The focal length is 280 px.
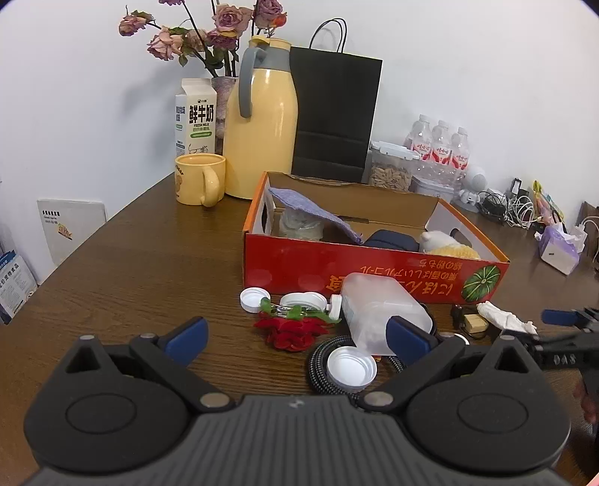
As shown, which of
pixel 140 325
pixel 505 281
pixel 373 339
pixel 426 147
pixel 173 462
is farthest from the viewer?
pixel 426 147

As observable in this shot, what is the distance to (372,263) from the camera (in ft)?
0.903

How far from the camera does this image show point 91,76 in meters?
0.579

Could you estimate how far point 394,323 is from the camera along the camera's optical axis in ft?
0.433

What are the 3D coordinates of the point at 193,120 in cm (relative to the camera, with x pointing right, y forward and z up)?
(-21.8, 51.5, 27.2)

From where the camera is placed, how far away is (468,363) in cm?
8.1

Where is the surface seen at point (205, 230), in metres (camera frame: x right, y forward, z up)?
(-0.138, 0.404, 0.028)

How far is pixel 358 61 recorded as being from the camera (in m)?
0.503

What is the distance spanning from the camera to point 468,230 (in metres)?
0.384

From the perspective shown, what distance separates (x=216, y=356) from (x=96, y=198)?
90.8cm

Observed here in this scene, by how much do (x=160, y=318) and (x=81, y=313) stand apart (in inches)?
3.73

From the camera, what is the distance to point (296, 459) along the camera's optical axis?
42mm

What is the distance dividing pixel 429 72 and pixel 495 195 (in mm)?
411

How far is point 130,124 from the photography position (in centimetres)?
67.7

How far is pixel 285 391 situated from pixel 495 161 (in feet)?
2.959

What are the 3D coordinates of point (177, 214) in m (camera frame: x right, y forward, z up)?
(-0.204, 0.443, 0.061)

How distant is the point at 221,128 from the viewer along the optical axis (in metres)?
0.569

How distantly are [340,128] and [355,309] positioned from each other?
48.6 cm

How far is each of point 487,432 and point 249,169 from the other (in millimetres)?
507

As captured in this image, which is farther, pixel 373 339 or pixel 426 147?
pixel 426 147

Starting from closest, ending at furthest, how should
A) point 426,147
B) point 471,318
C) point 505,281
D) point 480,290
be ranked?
point 471,318 < point 480,290 < point 505,281 < point 426,147

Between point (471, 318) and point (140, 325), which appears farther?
point (471, 318)
